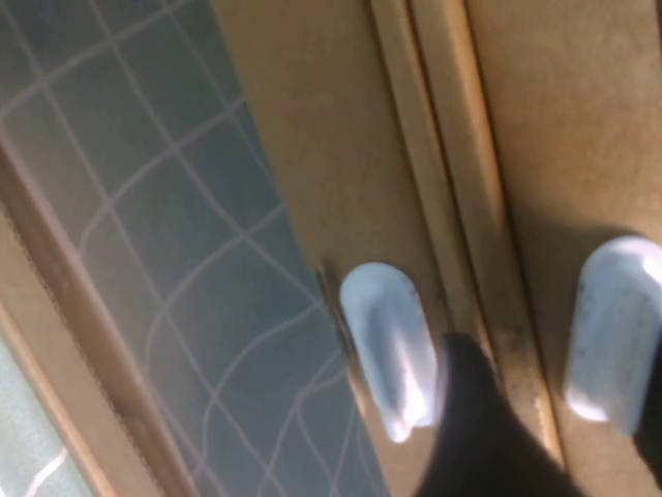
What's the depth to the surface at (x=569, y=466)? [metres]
0.127 m
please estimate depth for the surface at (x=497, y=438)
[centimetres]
7.2 cm
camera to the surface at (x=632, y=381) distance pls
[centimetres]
10.8 cm
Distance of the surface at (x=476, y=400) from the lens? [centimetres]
8.3 cm
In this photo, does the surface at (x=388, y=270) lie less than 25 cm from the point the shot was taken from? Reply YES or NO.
YES
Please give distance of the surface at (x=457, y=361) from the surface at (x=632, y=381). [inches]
1.4 in
